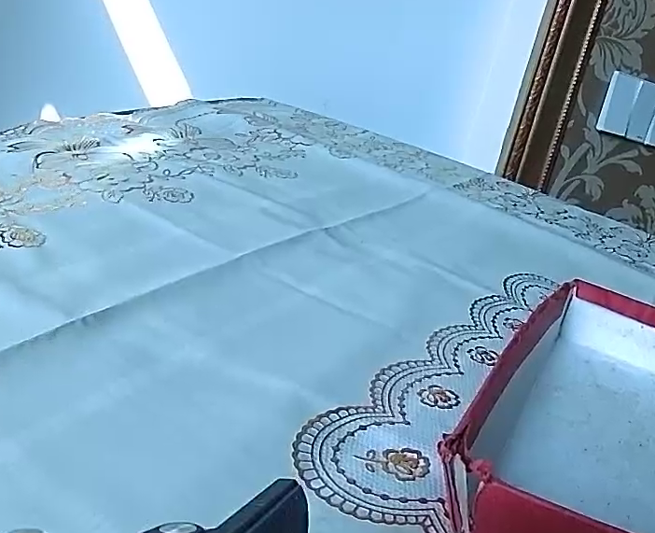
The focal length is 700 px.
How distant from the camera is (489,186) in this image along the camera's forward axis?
65.4 cm

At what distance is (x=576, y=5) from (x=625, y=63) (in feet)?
0.404

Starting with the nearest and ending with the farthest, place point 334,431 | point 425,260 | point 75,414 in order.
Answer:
point 75,414
point 334,431
point 425,260

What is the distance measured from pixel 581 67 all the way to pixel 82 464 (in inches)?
33.57

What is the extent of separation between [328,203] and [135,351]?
0.812 feet

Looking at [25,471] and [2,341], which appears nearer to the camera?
[25,471]

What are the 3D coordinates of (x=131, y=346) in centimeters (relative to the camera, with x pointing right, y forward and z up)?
(-8.3, 28.5, -3.2)

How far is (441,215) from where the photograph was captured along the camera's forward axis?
53.2 cm

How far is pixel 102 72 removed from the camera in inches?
33.59

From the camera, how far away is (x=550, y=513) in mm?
187

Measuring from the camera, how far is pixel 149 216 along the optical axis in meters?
0.415

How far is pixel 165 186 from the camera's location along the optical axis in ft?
1.536

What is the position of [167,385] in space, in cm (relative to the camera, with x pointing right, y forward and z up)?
(-6.3, 26.6, -4.5)

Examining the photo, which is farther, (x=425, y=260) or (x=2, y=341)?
(x=425, y=260)

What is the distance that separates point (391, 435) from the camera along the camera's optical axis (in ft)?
0.862

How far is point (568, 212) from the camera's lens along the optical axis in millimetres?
633

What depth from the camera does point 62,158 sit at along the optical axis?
0.477 m

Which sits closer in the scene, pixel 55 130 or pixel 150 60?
pixel 55 130

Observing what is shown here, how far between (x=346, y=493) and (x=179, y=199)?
0.886 feet

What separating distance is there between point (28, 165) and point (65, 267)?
0.526 feet

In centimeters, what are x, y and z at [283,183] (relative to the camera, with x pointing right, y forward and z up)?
(-3.4, 52.0, 6.1)

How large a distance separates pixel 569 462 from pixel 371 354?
102 millimetres

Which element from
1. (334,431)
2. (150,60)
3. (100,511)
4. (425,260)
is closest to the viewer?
(100,511)
